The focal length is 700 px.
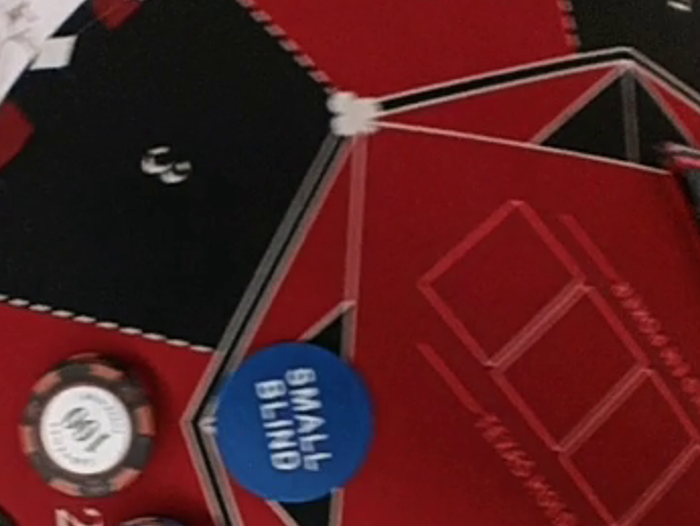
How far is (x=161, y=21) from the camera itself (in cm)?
22.8

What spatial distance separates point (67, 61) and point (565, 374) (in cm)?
19.9

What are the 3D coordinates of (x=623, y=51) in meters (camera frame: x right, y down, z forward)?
(0.107, -0.083, 0.252)

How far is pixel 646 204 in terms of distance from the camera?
0.791 feet

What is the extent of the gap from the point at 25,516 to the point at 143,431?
0.172 ft

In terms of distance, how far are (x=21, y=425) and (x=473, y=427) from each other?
144mm

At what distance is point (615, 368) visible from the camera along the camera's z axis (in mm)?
229

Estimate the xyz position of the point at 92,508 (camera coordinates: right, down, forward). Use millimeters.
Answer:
(-80, 75, 197)

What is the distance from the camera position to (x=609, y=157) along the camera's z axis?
0.795 feet

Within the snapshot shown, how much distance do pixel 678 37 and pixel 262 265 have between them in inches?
7.56

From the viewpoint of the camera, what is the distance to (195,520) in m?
0.201

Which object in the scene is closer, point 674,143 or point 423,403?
point 423,403

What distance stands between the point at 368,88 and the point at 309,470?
0.126 metres

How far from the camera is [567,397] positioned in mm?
224

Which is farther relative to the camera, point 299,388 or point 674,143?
point 674,143

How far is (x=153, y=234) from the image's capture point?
0.215 m

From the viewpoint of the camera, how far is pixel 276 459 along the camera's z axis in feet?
0.671

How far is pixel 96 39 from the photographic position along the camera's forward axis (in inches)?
8.81

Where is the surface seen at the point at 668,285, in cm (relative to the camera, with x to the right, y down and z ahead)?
(11.6, 0.6, 23.7)

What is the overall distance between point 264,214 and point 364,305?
0.140 feet

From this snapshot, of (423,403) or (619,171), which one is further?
(619,171)
